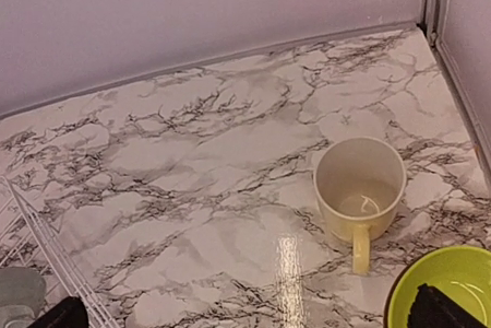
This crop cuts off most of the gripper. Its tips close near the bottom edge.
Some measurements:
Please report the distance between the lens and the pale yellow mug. 0.360 meters
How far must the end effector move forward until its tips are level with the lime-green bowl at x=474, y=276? 0.116 meters
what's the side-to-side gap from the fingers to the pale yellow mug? right 0.116 meters
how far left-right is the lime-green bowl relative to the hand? right 0.193 meters
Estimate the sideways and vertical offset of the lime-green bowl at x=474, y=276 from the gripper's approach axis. right 0.193 meters / down 0.134 meters
